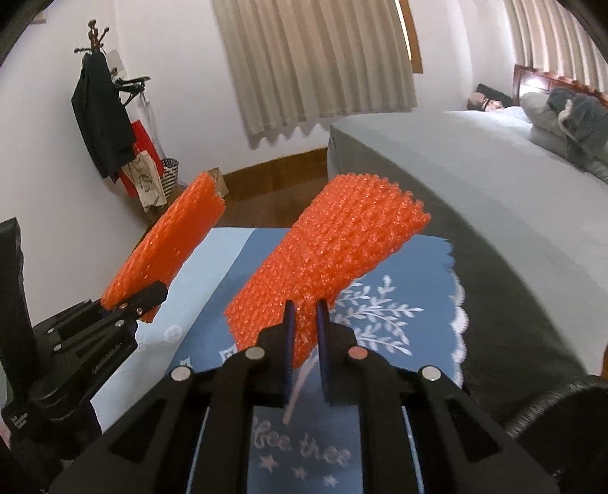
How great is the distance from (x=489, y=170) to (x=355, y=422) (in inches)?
30.12

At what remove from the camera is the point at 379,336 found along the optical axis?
0.752ft

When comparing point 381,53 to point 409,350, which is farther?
point 381,53

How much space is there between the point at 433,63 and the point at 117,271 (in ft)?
10.300

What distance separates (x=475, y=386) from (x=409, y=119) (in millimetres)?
1332

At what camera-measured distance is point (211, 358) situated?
0.246 metres

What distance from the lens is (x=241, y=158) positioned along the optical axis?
6.405ft

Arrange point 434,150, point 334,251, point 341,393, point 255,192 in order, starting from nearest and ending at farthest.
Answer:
point 341,393 → point 334,251 → point 434,150 → point 255,192

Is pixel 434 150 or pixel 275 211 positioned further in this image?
pixel 275 211

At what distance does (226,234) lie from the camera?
1.472 feet

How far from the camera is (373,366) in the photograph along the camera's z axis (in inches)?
2.58

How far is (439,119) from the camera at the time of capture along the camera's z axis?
44.11 inches

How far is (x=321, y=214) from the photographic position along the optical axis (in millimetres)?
158

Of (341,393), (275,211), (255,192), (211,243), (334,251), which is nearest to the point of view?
(341,393)

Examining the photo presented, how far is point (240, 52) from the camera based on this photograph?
1.356m

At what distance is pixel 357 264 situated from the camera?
0.121m

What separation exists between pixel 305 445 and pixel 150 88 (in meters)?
2.317

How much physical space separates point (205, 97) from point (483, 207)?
2.023 m

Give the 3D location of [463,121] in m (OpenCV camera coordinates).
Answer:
(0.963, -0.764, 1.060)

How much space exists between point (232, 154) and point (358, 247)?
81.79 inches

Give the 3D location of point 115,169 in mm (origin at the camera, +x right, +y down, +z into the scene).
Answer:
(-972, -402, 897)

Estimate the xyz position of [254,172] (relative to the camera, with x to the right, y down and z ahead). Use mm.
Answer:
(-440, -667, 2022)

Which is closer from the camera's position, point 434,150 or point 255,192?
point 434,150
